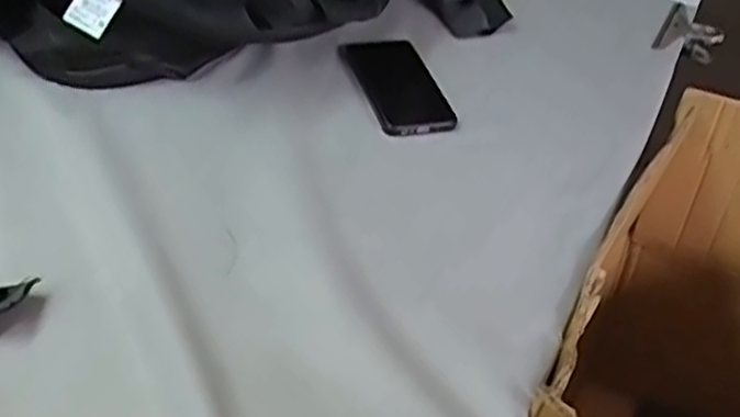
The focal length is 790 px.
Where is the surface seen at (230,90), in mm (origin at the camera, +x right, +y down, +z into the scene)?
(-142, -120, 802)

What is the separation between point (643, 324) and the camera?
107.1 cm

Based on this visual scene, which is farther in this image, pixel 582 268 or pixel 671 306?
pixel 671 306

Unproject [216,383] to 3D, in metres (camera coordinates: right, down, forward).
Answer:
(-0.101, 0.115, 0.521)

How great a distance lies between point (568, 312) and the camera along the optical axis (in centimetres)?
59.8

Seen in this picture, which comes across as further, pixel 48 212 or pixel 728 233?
pixel 728 233

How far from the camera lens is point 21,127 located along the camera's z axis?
0.701m

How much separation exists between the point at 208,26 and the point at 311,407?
394mm

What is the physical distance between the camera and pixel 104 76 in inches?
30.58

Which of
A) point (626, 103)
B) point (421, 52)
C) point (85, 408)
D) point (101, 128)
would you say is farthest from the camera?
point (626, 103)

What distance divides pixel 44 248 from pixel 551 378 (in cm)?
39.2

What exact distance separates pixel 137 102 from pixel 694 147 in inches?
21.91

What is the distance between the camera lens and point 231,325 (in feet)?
1.822

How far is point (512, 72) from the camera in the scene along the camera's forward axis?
1161mm

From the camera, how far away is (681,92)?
82.4 cm

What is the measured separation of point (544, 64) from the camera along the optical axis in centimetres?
110.1

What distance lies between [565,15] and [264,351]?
66.7cm

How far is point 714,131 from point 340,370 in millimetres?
476

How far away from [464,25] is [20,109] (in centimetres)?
48.5

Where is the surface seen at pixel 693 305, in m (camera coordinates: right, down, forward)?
(0.402, 0.121, 0.983)

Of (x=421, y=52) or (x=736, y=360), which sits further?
(x=736, y=360)

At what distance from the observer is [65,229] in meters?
0.618

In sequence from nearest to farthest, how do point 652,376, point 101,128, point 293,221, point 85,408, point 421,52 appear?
1. point 85,408
2. point 293,221
3. point 101,128
4. point 421,52
5. point 652,376
